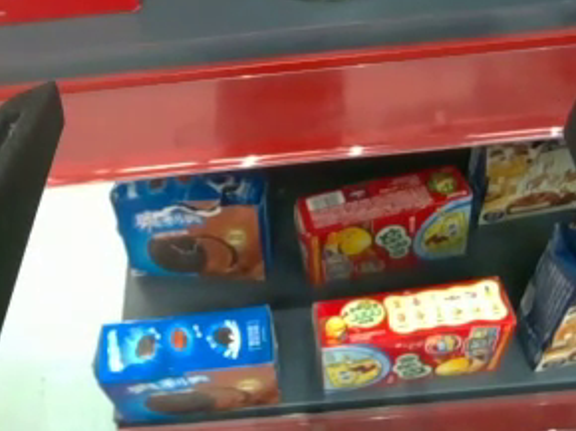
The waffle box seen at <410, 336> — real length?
Probably 14.5 centimeters.

